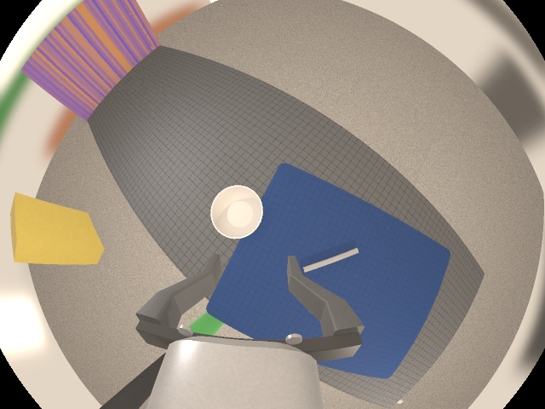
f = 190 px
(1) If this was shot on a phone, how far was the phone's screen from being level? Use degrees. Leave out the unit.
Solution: 12
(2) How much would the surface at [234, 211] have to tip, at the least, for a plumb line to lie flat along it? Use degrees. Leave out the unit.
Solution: 89
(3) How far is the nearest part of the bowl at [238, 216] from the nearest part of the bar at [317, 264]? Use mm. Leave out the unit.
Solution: 142
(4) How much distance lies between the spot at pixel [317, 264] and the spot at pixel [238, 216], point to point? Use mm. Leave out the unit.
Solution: 224
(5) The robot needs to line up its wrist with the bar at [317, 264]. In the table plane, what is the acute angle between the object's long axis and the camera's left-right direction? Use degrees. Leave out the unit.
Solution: 17
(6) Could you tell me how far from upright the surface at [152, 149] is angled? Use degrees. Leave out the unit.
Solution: 90
